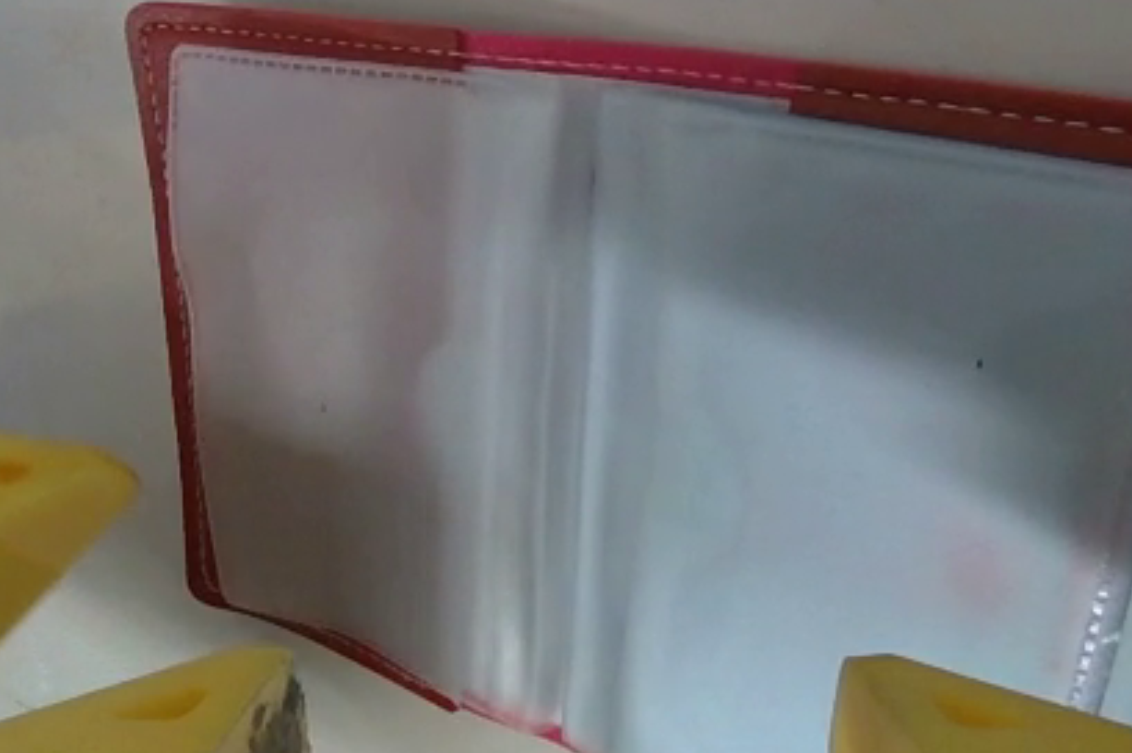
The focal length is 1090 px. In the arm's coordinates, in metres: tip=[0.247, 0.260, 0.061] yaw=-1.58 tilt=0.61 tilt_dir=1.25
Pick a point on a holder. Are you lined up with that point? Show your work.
Holder: pixel (781, 400)
Going straight down, the gripper lands at: (793, 494)
Offset right in the picture ≈ -0.002 m
Offset up in the picture ≈ 0.012 m
Picture right, in the arm's axes = (cos(yaw), sin(yaw)) = (cos(-1.58), sin(-1.58)) = (-0.009, -1.000)
Picture up, in the arm's axes = (-sin(yaw), cos(yaw)) = (1.000, -0.009)
Move = offset right × picture right + offset up × picture up = -0.002 × (-0.009, -1.000) + 0.012 × (1.000, -0.009) = (0.012, 0.002) m
Target = tip + move = (0.247, 0.260) + (0.012, 0.002) = (0.259, 0.262) m
Distance to move = √(0.012² + 0.002²) = 0.012 m
Lined up (within 0.02 m)? 0.012 < 0.02, so yes
